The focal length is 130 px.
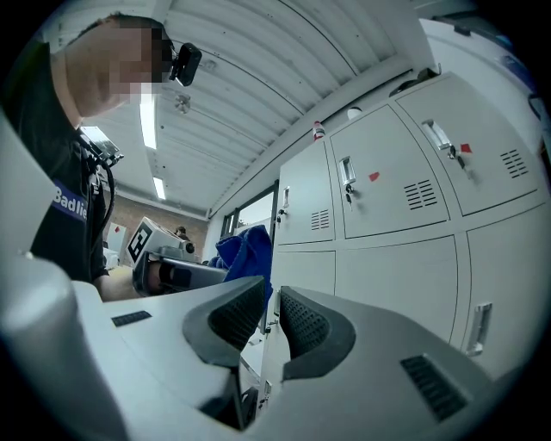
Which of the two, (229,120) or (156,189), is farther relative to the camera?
(156,189)

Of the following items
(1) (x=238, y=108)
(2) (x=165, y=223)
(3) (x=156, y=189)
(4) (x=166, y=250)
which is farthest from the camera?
(2) (x=165, y=223)

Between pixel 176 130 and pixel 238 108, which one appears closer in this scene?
pixel 238 108

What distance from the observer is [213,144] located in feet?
5.709

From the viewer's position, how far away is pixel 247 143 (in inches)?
68.74

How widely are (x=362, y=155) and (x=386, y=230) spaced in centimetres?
24.4

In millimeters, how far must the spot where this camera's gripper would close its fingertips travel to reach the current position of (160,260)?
138

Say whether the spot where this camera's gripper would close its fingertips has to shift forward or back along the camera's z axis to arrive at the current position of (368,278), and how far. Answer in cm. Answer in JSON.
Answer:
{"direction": "forward", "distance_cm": 14.9}

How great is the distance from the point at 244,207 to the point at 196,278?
3.119 meters

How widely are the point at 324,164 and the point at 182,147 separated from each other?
7.720 feet

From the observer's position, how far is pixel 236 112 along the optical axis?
129.0 cm

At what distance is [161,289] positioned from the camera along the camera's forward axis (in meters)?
0.122

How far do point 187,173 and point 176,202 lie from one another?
201.8 centimetres

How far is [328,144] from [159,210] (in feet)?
15.081

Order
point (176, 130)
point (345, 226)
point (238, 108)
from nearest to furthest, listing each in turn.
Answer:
point (345, 226)
point (238, 108)
point (176, 130)

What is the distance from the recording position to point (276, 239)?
0.575 meters

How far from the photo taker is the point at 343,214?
14.07 inches

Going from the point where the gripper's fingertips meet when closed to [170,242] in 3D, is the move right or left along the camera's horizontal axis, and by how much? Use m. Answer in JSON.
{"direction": "left", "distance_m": 0.151}

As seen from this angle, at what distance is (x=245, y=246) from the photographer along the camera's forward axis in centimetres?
12.7

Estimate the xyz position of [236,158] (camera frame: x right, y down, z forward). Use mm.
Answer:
(-647, -1006, 2038)

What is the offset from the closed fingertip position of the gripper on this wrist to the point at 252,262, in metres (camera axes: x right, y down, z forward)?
(-0.015, -0.008, 0.021)

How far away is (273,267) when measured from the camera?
0.540 m

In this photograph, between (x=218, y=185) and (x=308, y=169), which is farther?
(x=218, y=185)

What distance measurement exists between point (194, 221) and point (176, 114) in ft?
10.460

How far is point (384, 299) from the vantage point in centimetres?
21.0

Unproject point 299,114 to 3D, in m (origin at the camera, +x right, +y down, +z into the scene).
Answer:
(0.290, -1.218, 1.296)

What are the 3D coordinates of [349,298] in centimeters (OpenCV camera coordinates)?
(19.1, 20.6, 27.3)
